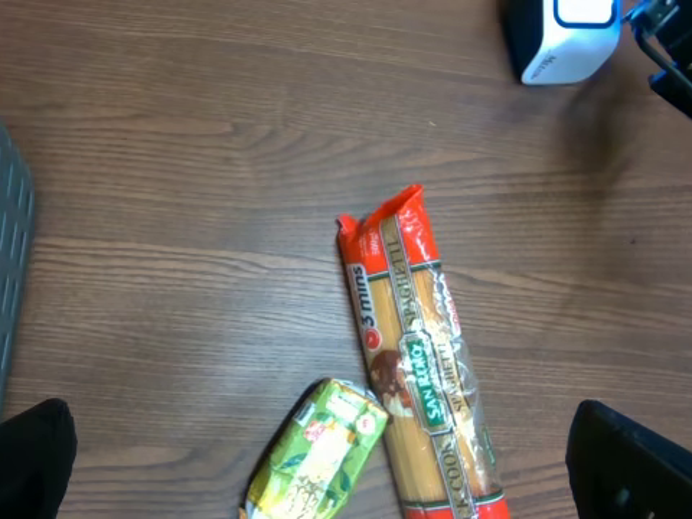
- depth of pixel (x=689, y=129): 56.4 centimeters
- camera-to-pixel (x=532, y=317) distance: 45.7 centimeters
- farther one between pixel (x=7, y=427) and pixel (x=182, y=150): Pixel (x=182, y=150)
- pixel (x=552, y=80) vs pixel (x=16, y=238) nearer: Pixel (x=16, y=238)
- range pixel (x=182, y=150) to pixel (x=689, y=129): 56.6 centimeters
